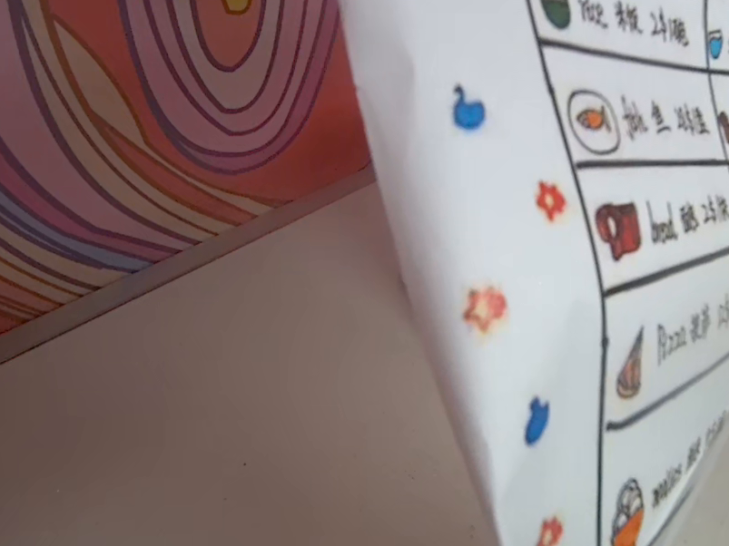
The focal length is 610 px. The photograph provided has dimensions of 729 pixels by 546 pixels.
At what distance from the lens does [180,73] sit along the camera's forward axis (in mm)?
498

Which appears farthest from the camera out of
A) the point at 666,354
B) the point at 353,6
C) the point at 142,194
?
the point at 142,194

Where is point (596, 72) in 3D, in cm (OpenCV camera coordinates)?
(4.5, -3.7, 11.1)

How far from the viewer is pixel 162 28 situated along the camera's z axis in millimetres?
469

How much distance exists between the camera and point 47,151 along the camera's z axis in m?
0.467

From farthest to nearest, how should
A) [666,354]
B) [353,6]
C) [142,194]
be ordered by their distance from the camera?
[142,194] → [666,354] → [353,6]

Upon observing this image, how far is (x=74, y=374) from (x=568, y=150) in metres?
0.445

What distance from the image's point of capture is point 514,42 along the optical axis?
0.100m

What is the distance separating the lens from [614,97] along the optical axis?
114 mm

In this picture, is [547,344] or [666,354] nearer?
[547,344]

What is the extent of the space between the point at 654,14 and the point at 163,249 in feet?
1.669

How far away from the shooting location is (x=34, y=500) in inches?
16.61

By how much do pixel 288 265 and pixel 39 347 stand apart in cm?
18.0

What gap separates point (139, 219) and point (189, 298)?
0.239ft

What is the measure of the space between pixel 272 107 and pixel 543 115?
49.6cm

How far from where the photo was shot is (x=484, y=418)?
0.089 metres

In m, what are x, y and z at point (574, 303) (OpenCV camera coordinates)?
(0.036, 0.005, 0.100)

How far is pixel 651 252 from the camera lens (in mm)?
114

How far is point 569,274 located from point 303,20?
49.2cm

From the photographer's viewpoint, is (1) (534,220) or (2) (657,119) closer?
(1) (534,220)

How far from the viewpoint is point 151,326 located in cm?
51.1

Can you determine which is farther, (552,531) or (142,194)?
(142,194)

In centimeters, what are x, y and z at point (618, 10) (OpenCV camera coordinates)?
(5.2, -5.1, 11.6)
